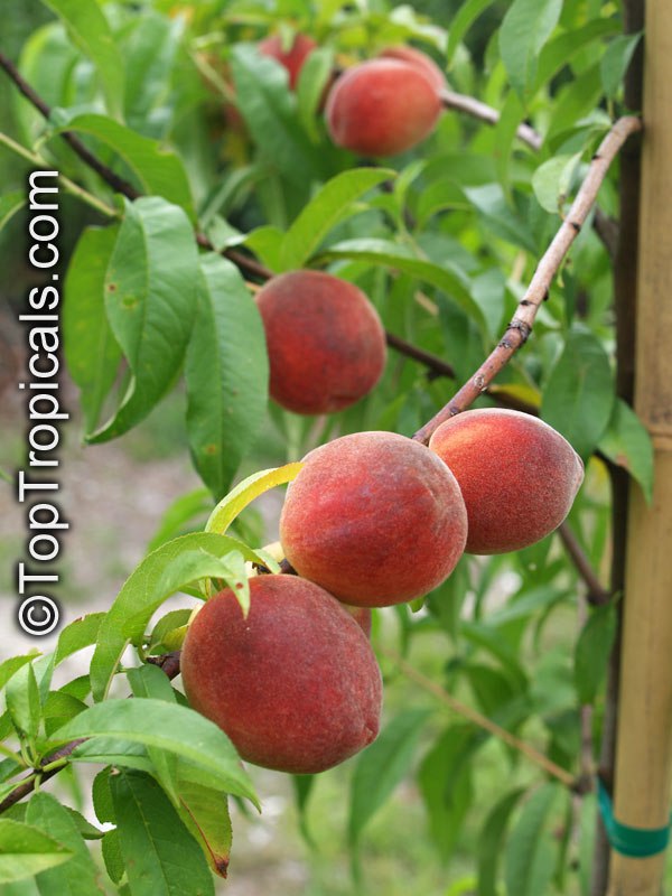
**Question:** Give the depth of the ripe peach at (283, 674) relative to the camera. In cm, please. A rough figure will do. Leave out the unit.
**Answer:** 49

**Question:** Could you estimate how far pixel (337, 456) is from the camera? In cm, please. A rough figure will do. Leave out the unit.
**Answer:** 50

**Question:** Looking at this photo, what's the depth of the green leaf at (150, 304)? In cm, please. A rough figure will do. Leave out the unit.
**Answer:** 69

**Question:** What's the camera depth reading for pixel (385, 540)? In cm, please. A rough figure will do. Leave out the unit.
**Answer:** 49

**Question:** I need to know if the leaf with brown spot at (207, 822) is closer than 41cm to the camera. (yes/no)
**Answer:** no

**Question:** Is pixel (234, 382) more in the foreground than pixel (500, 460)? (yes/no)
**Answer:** no

